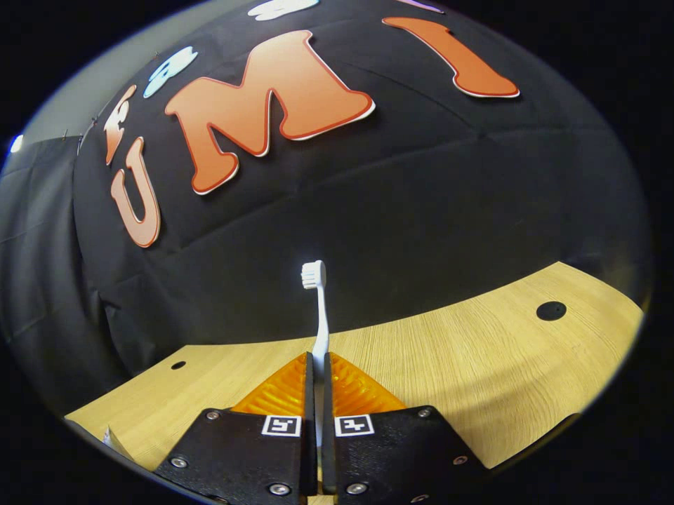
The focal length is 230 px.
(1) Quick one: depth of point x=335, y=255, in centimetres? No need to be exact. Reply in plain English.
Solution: Point x=335, y=255 sits 41 cm from the camera.
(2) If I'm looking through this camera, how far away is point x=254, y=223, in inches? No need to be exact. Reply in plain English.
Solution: The camera is separated from point x=254, y=223 by 16 in.
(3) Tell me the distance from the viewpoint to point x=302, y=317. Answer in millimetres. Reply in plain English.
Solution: The distance between the lens and point x=302, y=317 is 458 mm.
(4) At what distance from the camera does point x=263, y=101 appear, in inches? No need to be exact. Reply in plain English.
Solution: Point x=263, y=101 sits 13 in from the camera.
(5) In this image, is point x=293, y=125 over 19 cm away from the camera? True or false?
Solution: true
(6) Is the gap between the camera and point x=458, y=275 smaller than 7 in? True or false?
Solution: false
